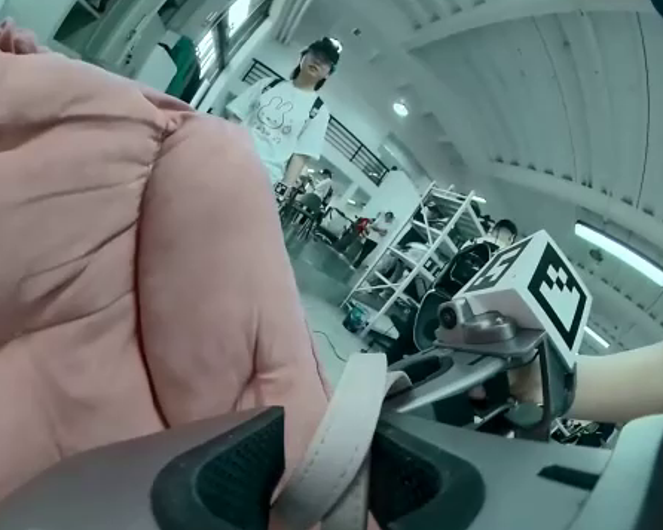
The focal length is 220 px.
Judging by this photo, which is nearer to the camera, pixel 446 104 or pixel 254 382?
pixel 254 382

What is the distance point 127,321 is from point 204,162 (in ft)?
0.60

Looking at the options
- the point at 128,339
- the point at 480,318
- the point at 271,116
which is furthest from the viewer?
the point at 271,116

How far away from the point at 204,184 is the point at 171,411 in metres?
0.25

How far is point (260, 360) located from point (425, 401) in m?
0.18

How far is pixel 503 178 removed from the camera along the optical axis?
269.2cm

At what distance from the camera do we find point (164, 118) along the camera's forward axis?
18.4 centimetres

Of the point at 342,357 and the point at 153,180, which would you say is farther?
the point at 342,357

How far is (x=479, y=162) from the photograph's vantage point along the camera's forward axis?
2.88 m

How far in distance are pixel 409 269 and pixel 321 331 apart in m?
1.42

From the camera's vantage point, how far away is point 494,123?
2.17 m

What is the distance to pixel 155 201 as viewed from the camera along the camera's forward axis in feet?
0.62

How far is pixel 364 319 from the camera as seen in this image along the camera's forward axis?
249.2 centimetres

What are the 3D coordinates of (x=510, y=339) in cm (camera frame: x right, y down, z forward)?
(11.1, 4.2, 11.4)

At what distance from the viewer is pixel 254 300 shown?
228mm

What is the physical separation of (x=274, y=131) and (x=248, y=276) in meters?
1.06

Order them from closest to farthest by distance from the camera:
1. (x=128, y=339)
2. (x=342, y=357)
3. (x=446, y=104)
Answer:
(x=128, y=339)
(x=342, y=357)
(x=446, y=104)

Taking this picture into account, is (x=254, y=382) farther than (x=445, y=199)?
No

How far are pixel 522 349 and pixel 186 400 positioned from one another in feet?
0.96

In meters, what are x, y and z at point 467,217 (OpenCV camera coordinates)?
(1.548, -0.573, 2.407)

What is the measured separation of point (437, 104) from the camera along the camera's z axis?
7.723ft

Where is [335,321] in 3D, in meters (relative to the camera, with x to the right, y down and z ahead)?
(0.044, 0.627, 2.456)

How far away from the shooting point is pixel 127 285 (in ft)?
0.56
